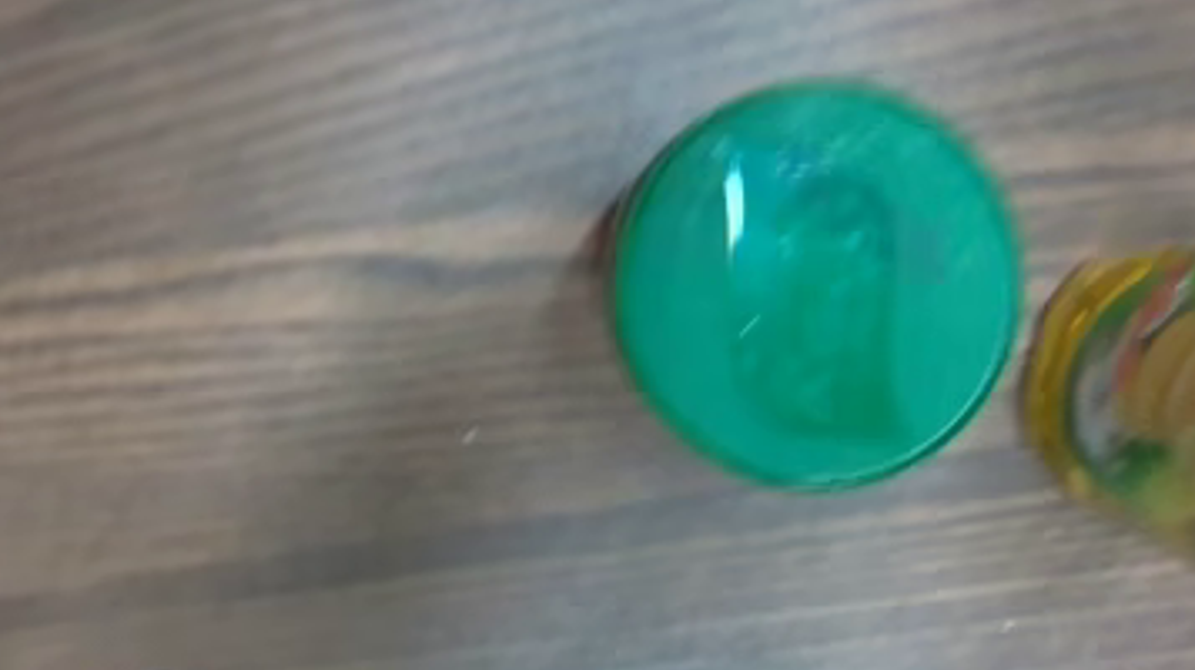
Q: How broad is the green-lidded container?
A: Probably around 0.065 meters.
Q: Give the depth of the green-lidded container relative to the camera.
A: Its depth is about 0.172 meters.
